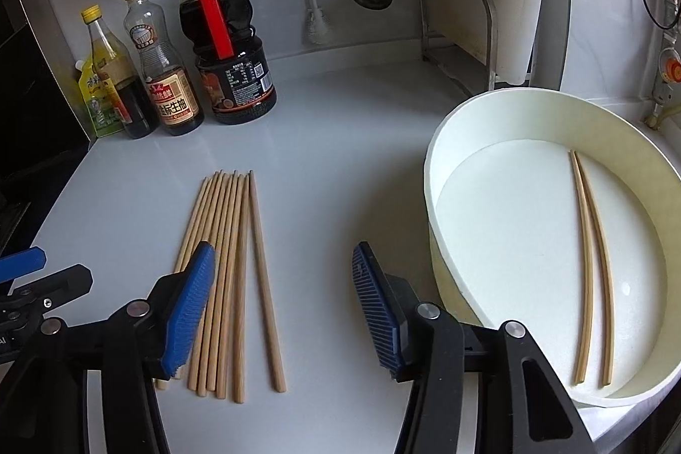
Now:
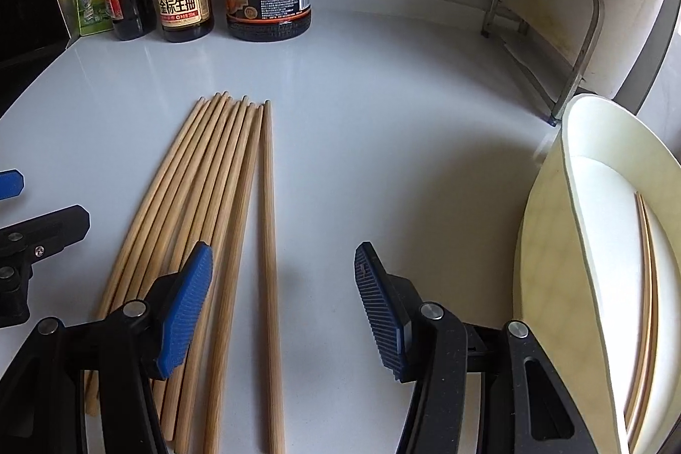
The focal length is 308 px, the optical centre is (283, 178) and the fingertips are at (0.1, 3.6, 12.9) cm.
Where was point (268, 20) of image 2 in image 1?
[243, 106]
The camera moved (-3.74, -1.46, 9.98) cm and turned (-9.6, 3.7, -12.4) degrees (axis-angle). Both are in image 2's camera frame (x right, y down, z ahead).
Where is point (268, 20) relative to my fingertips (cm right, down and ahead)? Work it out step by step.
In image 1: (243, 106)
Lens distortion: large, but it mostly cancels out here
Corrected for the turn = (243, 106) rotated by (9.6, -3.7, 12.4) degrees = (243, 38)
Parallax in x = 243 - 268 = -25 px
Pixels from centre = 243 - 283 = -40 px
Depth = (focal length * move right - pixels from centre * move ahead) / parallax = (308 * (-3.74) - (-40) * 9.98) / (-25) = (-1151.92 - (-399.2)) / (-25) = -752.72 / (-25) = 30.1 cm
Right of the camera: about -1.6 cm
Down from the camera: about -17.1 cm
Offset = (right, down, depth) - fingertips = (-1.6, -17.1, 30.1) - (0.1, 3.6, 12.9) = (-1.7, -20.7, 17.2) cm
Between the fingers? no
